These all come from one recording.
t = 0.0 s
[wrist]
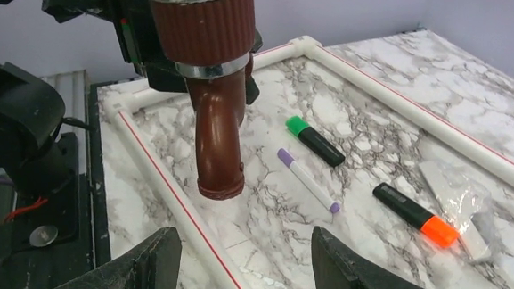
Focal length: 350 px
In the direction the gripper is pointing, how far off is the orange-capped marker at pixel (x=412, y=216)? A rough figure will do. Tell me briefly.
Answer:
157 mm along the approach axis.
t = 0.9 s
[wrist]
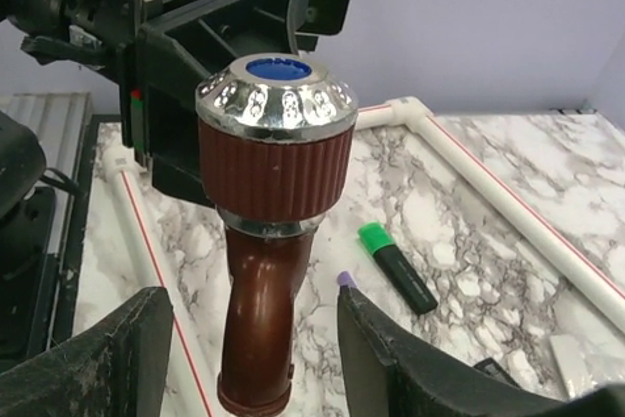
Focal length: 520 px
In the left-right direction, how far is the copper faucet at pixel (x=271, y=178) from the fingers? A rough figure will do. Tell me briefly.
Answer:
My estimate is 6 mm to the right.
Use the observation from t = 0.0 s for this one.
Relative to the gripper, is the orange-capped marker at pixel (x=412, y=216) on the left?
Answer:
No.
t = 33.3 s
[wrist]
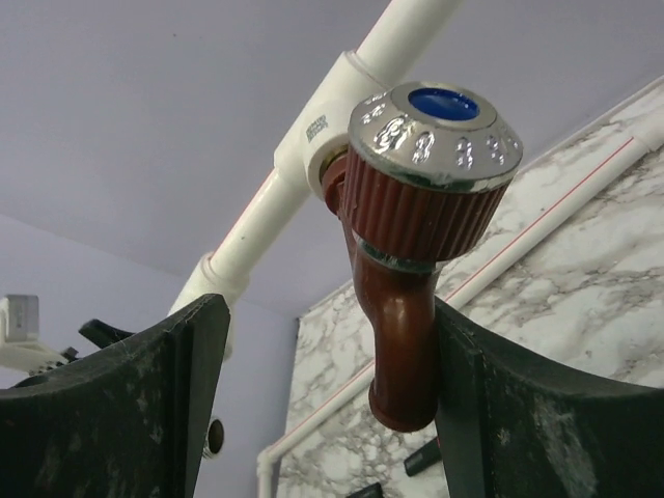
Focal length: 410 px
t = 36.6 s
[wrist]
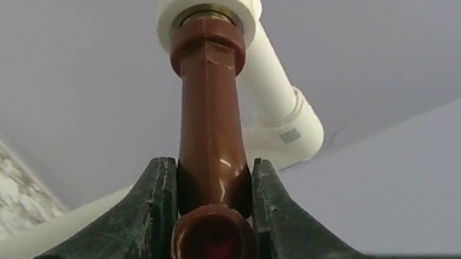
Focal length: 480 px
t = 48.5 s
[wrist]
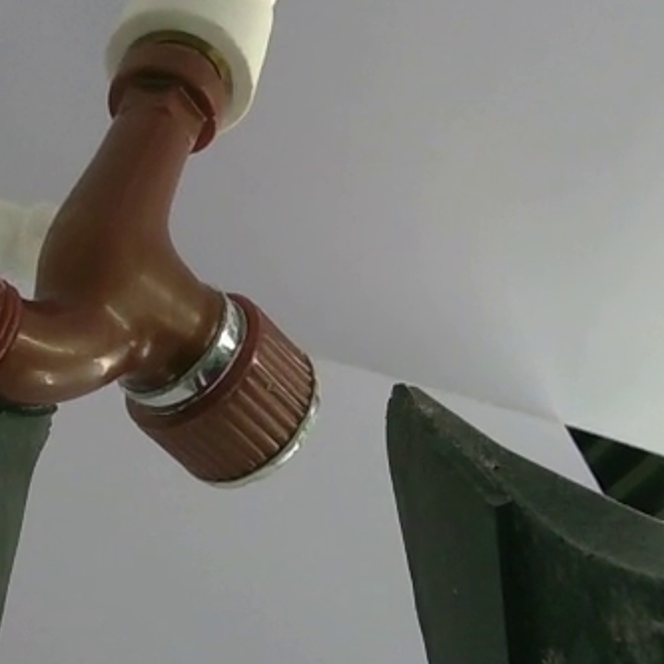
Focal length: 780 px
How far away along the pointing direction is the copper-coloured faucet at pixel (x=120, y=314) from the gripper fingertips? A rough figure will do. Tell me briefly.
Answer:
It's 10 mm.
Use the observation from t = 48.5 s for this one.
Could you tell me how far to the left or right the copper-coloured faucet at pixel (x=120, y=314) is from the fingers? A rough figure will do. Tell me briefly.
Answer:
15 mm to the left.
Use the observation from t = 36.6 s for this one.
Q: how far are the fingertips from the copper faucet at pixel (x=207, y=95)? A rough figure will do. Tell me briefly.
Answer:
approx 24 mm
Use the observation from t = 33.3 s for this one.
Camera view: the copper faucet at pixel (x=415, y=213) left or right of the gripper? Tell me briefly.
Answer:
Easy: right.
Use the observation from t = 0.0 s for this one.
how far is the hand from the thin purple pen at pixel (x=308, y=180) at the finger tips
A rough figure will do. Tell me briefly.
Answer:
Estimated at 309 mm.
